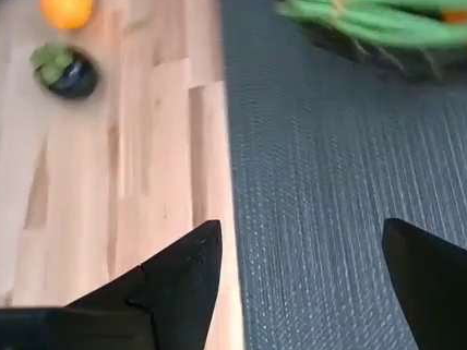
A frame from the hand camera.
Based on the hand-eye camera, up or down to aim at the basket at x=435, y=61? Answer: up
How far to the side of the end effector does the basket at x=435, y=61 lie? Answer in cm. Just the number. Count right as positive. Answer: 14.0
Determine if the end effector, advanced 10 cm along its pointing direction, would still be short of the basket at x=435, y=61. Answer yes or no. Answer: Yes.
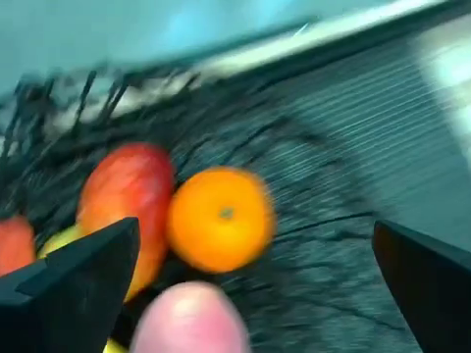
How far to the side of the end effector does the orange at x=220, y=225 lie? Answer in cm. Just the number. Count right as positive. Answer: -2.1
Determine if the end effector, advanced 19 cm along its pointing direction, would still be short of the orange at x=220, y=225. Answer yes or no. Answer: No.
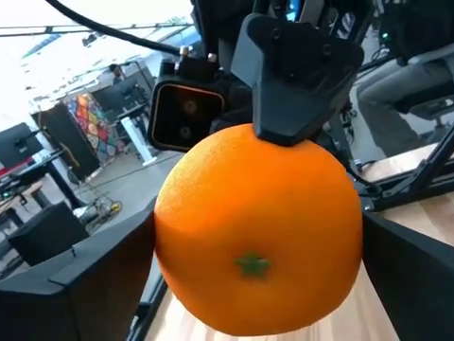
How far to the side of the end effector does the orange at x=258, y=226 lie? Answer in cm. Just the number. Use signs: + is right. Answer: -0.3
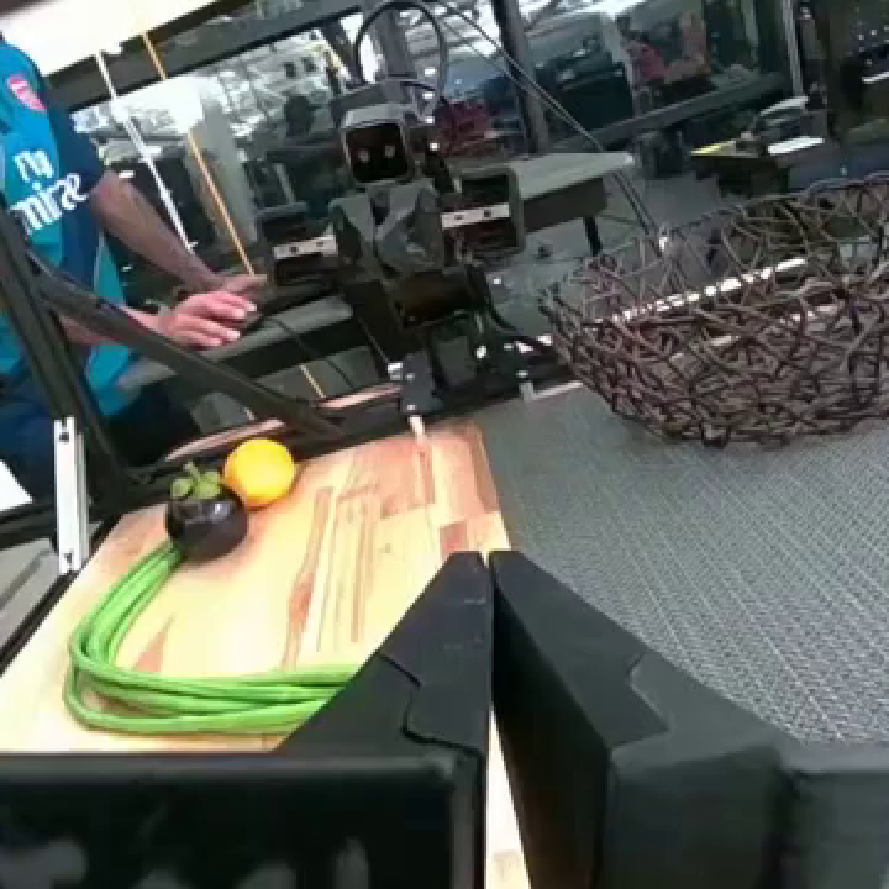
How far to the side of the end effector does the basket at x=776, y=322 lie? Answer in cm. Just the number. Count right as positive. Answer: 18.6
